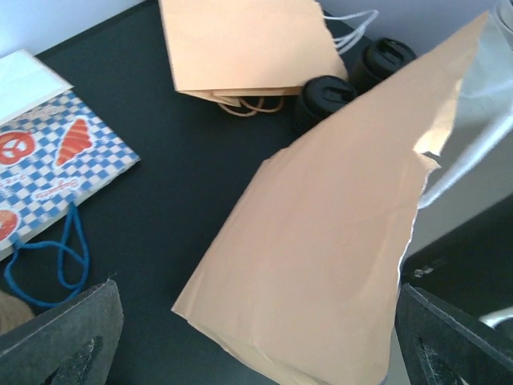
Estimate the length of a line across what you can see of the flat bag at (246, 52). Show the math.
Real size ≈ 26.5 cm
Endpoints: (168, 52), (337, 52)
Size in the image = 337 - 168 = 169 px
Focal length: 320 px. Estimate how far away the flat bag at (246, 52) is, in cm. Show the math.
Depth = focal length · real size / size in the image = 320 · 26.5 / 169 = 50.2 cm
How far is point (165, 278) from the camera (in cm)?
36.5
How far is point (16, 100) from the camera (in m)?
0.411
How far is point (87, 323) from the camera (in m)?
0.077
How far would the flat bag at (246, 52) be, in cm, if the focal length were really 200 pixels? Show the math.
Depth = focal length · real size / size in the image = 200 · 26.5 / 169 = 31.4 cm
